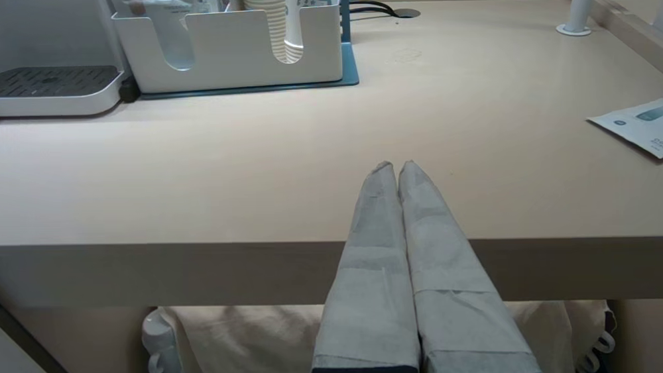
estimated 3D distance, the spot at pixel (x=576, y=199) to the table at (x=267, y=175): 299 mm
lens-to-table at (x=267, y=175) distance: 444 mm
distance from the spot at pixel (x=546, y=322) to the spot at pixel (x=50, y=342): 665 mm
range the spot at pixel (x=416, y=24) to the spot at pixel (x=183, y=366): 708 mm
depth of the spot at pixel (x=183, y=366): 700 mm
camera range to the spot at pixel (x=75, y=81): 588 mm
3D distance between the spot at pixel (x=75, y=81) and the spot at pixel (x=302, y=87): 295 mm
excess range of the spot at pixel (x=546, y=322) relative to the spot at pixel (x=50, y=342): 90 mm
